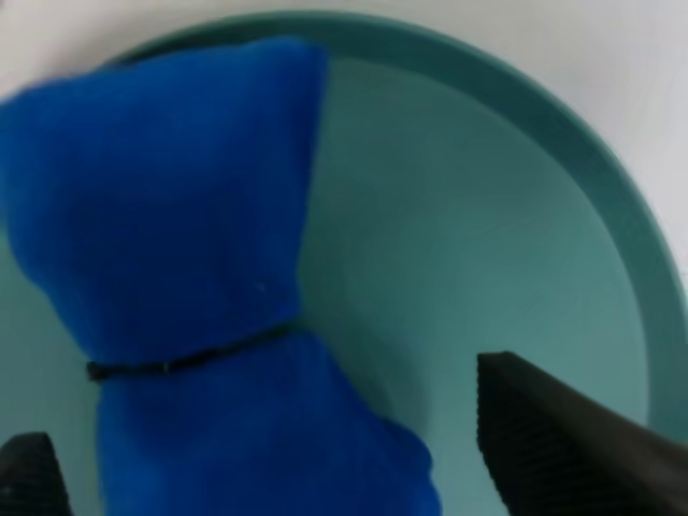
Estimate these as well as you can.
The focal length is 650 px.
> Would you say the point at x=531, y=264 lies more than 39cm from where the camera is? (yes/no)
no
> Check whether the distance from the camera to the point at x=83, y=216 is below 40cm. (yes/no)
yes
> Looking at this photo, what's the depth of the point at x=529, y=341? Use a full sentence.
The estimated depth of the point at x=529, y=341 from the camera is 20.9cm.
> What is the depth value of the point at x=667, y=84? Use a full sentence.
The point at x=667, y=84 sits 21.2cm from the camera.
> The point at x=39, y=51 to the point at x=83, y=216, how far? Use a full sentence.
The 3D distance between the point at x=39, y=51 and the point at x=83, y=216 comes to 7.9cm.
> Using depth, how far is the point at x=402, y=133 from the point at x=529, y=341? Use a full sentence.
The direct distance between the point at x=402, y=133 and the point at x=529, y=341 works out to 7.7cm.
